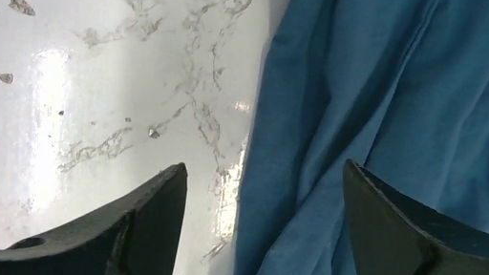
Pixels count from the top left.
How far does the arm still need to advance before the fingertips are even with the cloth at <400, 68>? Tell me briefly.
Answer:
Close to 8.1 centimetres.
Looking at the image, does the cloth at <400, 68> sit to the right of the end effector?
Answer:
Yes
